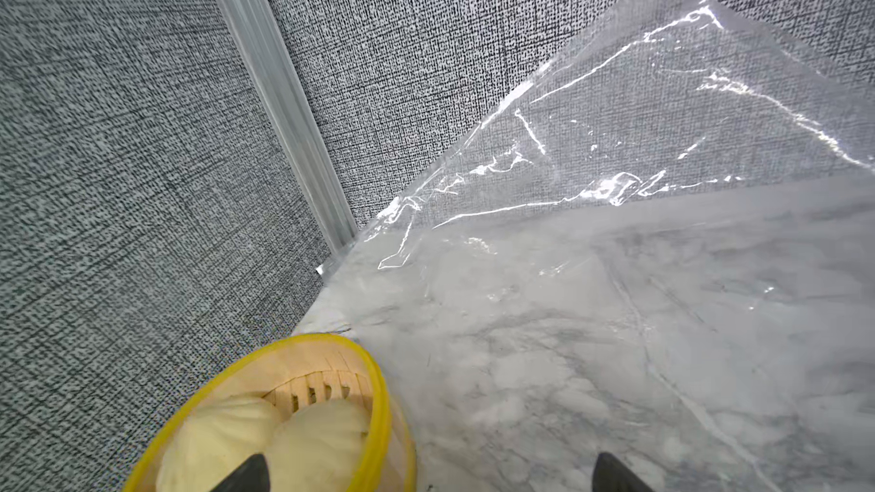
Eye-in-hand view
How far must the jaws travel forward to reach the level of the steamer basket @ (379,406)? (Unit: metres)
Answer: It's 0.069 m.
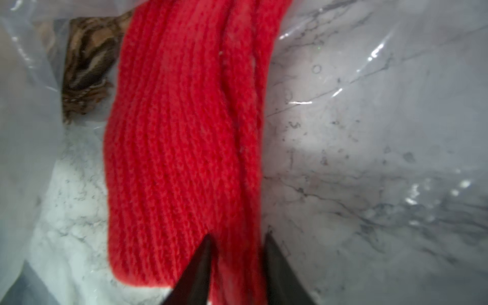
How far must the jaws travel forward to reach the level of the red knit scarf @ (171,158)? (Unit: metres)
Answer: It's 0.035 m.
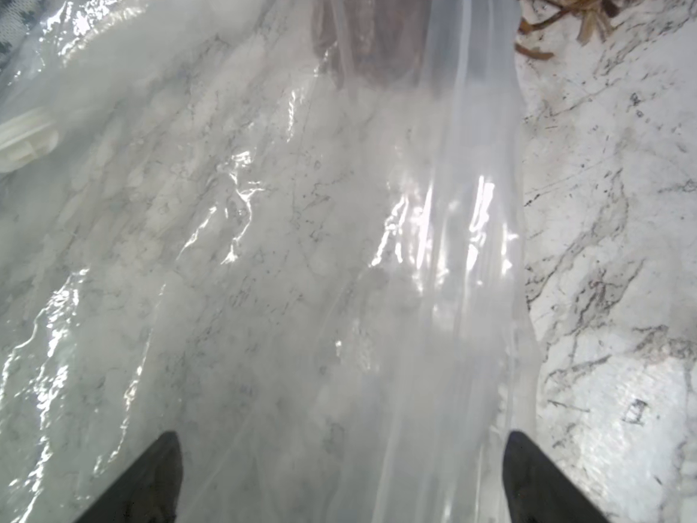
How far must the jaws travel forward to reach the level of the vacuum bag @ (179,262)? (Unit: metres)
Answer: It's 0.117 m.
